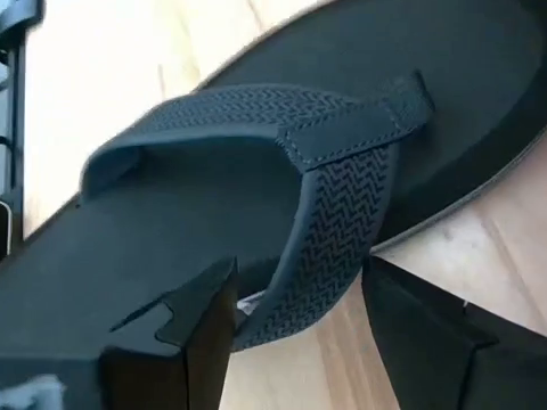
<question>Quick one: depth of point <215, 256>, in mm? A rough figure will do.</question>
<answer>141 mm</answer>
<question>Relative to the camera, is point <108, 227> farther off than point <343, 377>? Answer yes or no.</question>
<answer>yes</answer>
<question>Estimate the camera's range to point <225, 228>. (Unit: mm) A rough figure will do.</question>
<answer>144 mm</answer>
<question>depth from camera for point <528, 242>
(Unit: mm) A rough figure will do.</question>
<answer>126 mm</answer>
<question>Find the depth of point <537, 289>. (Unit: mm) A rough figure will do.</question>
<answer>121 mm</answer>
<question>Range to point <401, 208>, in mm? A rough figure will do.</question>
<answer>129 mm</answer>
